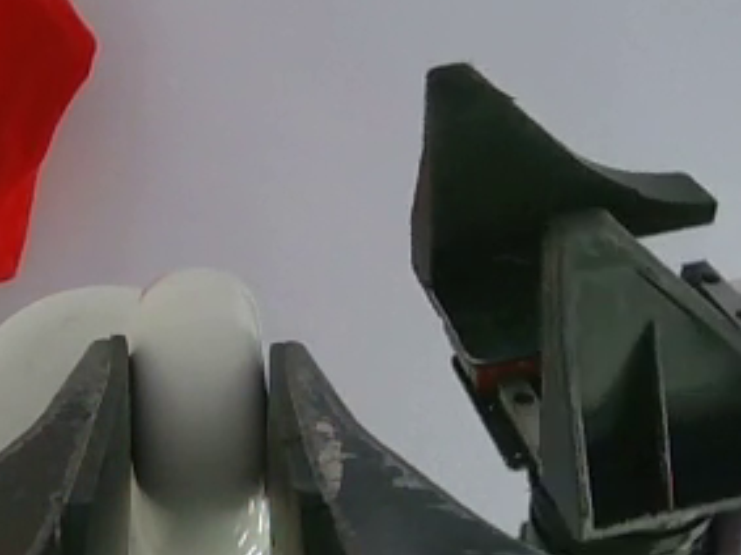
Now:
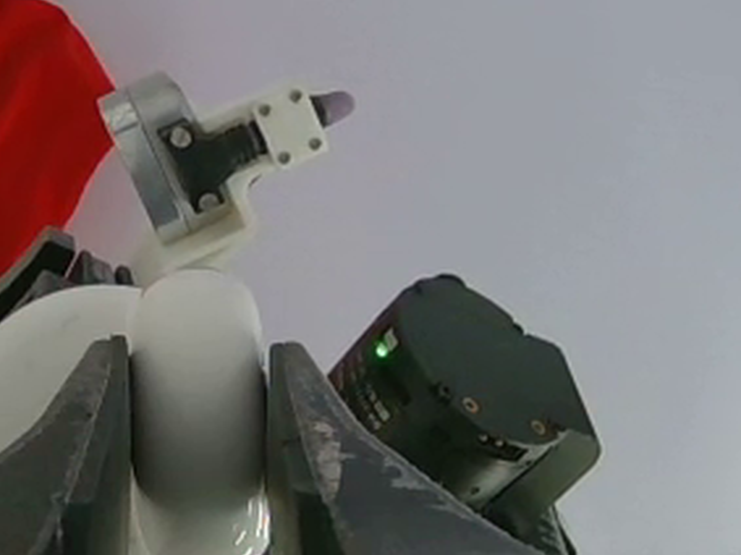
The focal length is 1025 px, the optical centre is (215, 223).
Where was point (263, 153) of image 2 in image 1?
moved
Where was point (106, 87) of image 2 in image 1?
[73, 22]
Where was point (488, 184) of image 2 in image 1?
hidden
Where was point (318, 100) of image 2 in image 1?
moved
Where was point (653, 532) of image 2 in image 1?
hidden
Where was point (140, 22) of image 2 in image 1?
out of view
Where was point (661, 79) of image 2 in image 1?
out of view
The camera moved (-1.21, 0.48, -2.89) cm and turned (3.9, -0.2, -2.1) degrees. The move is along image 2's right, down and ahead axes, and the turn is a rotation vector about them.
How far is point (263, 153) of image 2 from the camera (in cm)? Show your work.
Same point in image 1: it moved, so can't triangulate
Depth by eye ≈ 27.0 cm
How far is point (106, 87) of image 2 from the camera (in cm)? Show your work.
Same point in image 1: (73, 22)
Lens distortion: small
With the camera's turn undone = (73, 22) rotated by (-3.9, 0.2, 2.1) degrees = (84, 89)
Shift in x = 84 − 106 = -22 px
Pixels from centre = 84 − 215 = -131 px
Depth = (focal length × move right − pixels from centre × move ahead) ÷ shift = (1025 × (-1.21) − (-131) × (-2.89)) ÷ (-22) = (-1240.25 − 378.59) ÷ (-22) = -1618.84 ÷ (-22) = 73.6 cm
